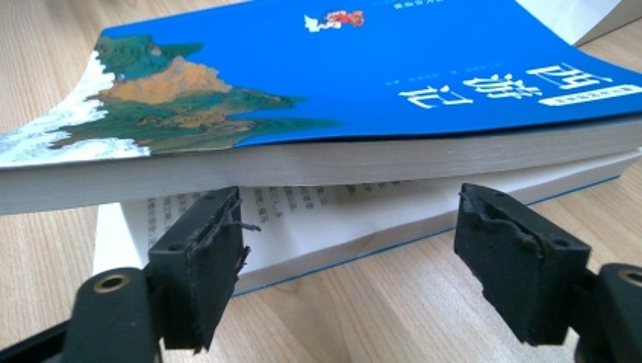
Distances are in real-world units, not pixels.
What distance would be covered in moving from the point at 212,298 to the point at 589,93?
0.558 feet

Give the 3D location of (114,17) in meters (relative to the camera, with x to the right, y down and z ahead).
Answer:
(-0.161, -0.128, 0.255)

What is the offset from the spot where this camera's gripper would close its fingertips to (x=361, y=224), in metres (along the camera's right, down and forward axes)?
(0.008, 0.011, 0.022)

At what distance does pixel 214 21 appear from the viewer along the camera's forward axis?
0.637 feet

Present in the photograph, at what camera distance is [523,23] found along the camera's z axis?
0.180 metres

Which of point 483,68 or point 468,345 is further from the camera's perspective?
point 483,68

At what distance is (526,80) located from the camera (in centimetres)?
14.9

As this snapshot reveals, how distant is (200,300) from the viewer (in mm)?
68

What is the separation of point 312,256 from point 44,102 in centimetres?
19.9

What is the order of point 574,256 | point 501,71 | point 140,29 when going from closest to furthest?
1. point 574,256
2. point 501,71
3. point 140,29

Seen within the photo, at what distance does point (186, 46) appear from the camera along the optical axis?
178mm

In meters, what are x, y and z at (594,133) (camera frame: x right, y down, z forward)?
(0.114, -0.020, 0.136)

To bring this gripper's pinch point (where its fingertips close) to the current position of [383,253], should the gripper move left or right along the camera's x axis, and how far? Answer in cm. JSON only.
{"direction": "right", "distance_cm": 1.9}

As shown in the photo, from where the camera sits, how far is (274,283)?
0.455ft

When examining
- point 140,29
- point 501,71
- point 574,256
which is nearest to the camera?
point 574,256

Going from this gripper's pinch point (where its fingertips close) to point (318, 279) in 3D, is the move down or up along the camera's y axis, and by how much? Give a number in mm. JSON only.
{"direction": "down", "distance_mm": 35}

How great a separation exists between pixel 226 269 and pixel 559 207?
156 mm

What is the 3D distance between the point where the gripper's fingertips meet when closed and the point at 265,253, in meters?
0.042

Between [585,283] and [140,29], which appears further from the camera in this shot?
[140,29]

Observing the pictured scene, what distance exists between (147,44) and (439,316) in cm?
19.9

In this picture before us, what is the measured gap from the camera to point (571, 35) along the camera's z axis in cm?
21.9

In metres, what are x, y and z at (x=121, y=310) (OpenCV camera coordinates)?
(-0.033, 0.022, 0.055)

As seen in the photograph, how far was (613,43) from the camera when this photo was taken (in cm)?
21.8

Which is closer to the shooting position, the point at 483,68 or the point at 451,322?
the point at 451,322

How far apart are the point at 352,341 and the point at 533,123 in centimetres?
11.0

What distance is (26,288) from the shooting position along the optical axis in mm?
140

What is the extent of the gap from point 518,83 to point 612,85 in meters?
0.041
